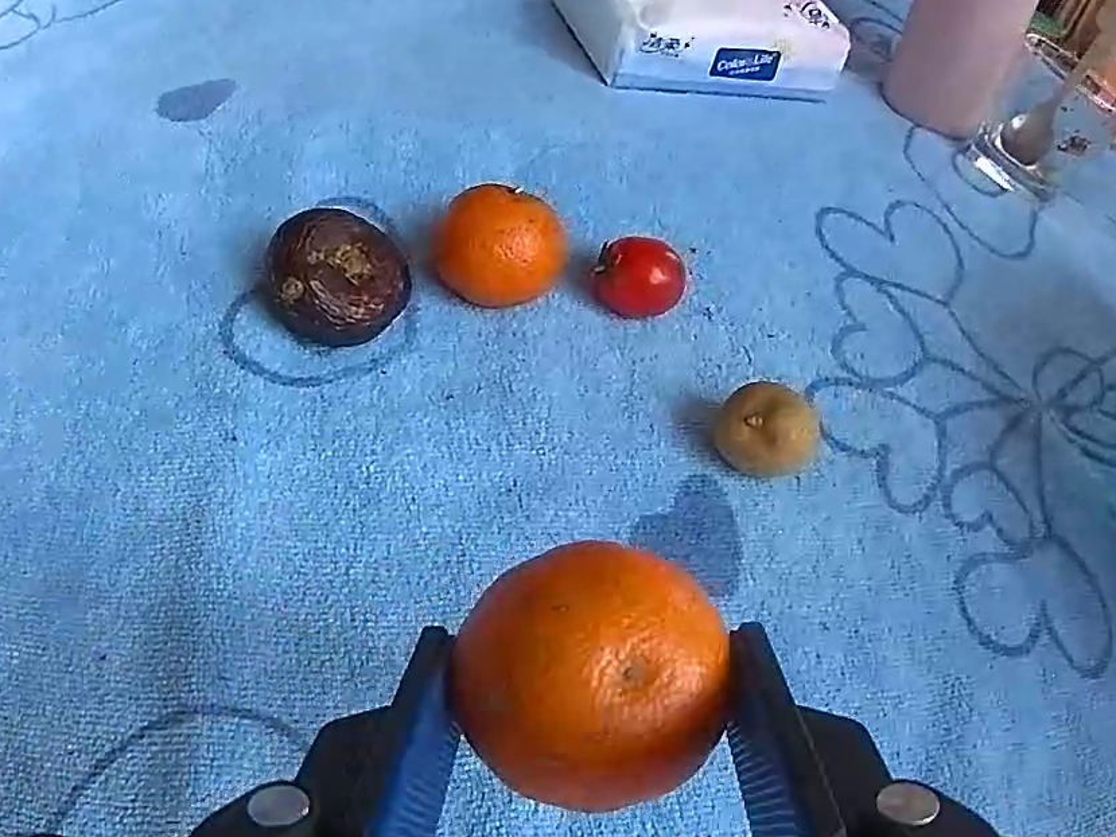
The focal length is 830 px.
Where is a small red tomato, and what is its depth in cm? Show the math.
Position in the image: (638, 276)
Opposite edges: (590, 277), (688, 277)
Apparent size = 688 - 590 = 98 px
Physical size: about 3.0 cm
Distance from the camera = focal length * physical size / apparent size = 830 * 3.0 / 98 = 25.4 cm
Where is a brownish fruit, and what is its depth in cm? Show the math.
Position in the image: (766, 427)
Opposite edges: (708, 430), (821, 430)
Apparent size = 821 - 708 = 113 px
Physical size: about 3.1 cm
Distance from the camera = focal length * physical size / apparent size = 830 * 3.1 / 113 = 22.8 cm
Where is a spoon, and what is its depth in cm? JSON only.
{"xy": [1039, 141], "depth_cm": 37.0}
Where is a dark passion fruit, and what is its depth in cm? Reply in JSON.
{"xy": [335, 276], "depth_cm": 21.5}
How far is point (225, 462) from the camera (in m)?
0.192
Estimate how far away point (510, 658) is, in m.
0.103
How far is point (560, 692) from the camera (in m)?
0.101
